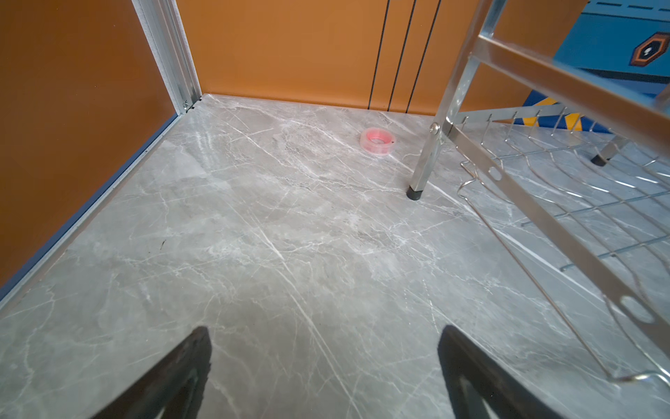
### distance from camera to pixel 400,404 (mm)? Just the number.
149

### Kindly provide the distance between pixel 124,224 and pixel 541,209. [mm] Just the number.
337

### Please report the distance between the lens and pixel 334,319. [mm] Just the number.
180

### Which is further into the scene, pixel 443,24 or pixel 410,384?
pixel 443,24

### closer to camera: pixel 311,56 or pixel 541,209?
pixel 541,209

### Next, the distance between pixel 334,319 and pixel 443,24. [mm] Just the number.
419

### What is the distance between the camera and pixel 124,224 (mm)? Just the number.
222

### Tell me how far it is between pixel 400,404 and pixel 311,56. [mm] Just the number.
439

